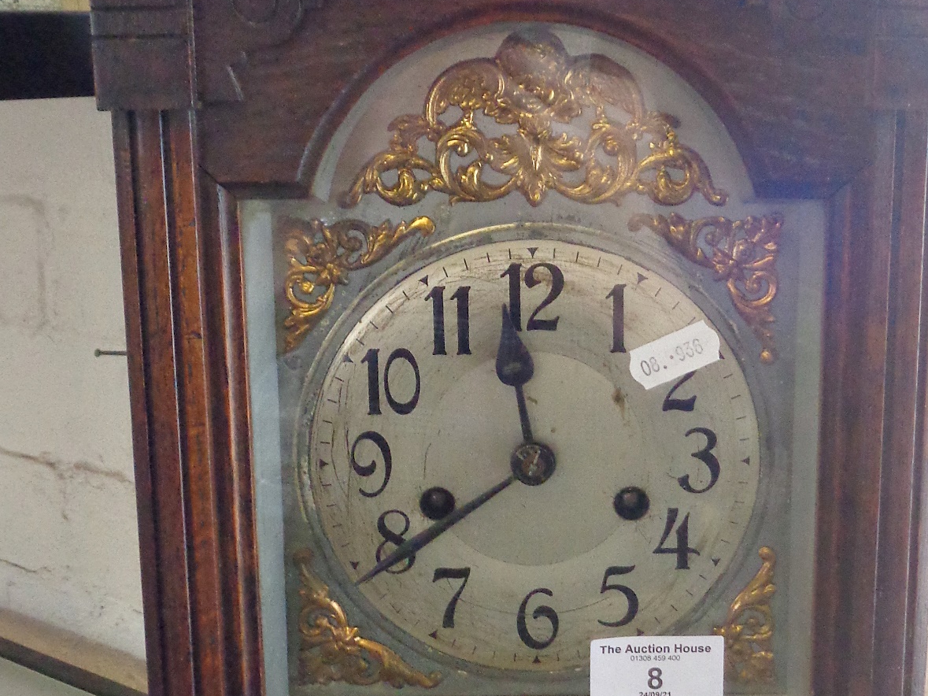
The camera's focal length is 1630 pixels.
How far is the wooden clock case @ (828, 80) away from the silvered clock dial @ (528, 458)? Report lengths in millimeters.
It's about 151 mm.
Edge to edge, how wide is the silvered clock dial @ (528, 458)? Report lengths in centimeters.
roughly 14.7 cm
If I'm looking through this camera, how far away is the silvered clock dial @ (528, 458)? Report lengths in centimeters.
That's 51.8 cm.
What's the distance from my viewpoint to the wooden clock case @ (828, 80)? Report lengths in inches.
Maybe 19.4 in.
